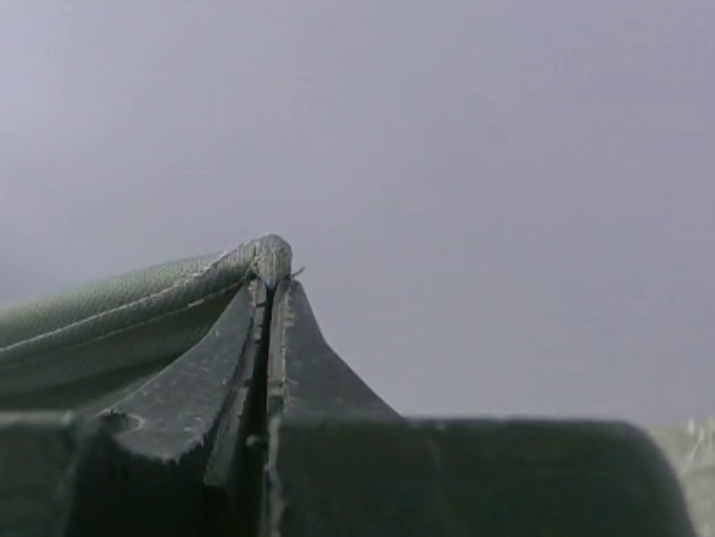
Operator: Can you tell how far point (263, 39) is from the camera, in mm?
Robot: 764 mm
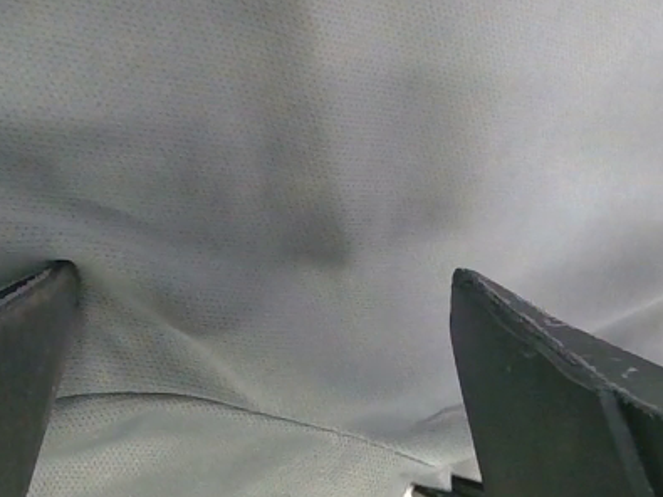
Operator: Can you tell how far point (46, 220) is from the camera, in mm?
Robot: 136 mm
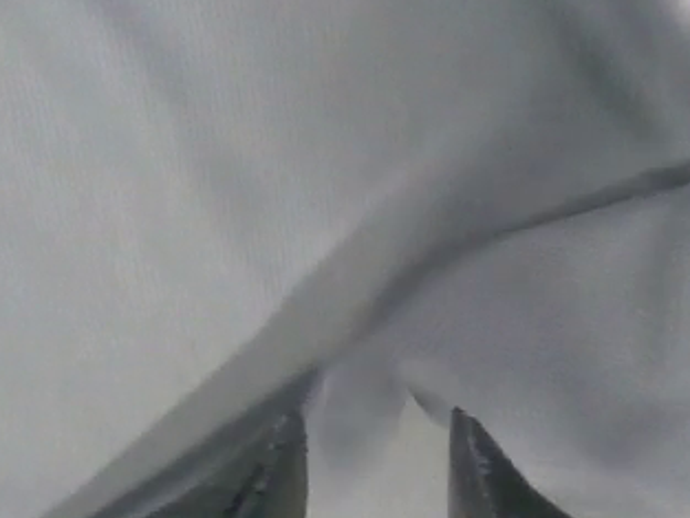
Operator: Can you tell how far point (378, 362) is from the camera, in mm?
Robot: 201 mm
